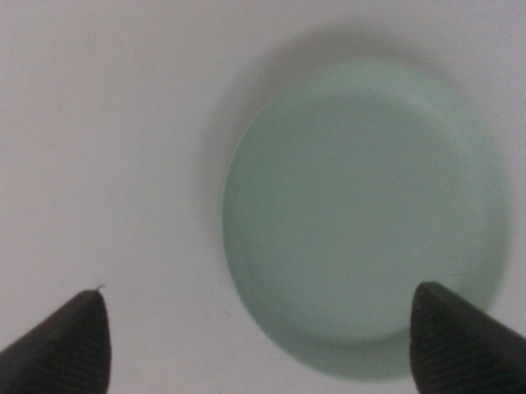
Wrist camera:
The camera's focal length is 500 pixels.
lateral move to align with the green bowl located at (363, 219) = Right by 2.9 in
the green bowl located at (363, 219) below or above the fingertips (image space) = Above
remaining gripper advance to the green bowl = 7.4 in
